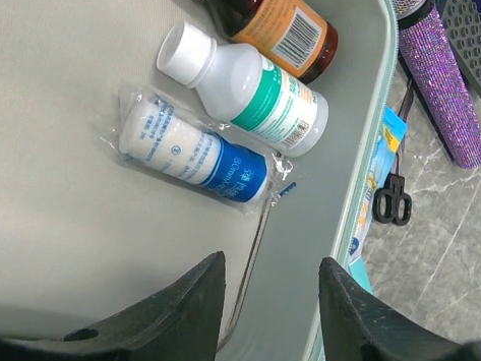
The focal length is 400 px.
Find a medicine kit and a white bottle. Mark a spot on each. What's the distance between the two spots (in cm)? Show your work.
Medicine kit: at (370, 122), depth ≈ 23.3 cm
White bottle: at (248, 86), depth ≈ 21.3 cm
Offset across the image ≈ 7.1 cm
Depth offset = 23.3 - 21.3 = 2.0 cm
Total distance = √(offset across the image² + depth offset²) = √(7.1² + 2.0²) = 7.4 cm
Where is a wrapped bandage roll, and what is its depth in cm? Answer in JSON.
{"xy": [192, 153], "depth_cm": 20.9}
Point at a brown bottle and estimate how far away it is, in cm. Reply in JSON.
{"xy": [268, 16], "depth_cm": 22.0}
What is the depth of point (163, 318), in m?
0.09
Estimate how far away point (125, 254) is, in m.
0.22
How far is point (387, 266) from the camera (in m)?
0.39
